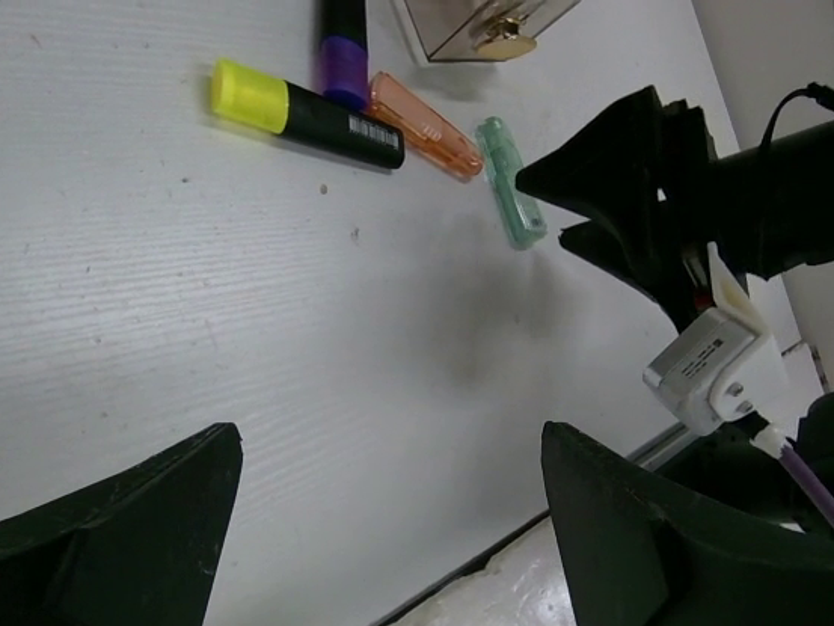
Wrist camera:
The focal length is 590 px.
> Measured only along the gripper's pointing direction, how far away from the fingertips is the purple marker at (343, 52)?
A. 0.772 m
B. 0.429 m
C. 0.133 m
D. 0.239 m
D
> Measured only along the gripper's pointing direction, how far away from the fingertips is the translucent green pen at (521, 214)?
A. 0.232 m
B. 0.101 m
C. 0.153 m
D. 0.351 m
A
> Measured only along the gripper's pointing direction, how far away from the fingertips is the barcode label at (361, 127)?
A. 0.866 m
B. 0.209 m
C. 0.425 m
B
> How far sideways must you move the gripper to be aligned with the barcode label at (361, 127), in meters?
0.019 m to the left
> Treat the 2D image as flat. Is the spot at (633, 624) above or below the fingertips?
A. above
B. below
B
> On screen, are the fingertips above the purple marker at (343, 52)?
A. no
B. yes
A
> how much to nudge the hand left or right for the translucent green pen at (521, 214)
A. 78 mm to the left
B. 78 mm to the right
B
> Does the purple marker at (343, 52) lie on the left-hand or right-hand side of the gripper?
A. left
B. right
A
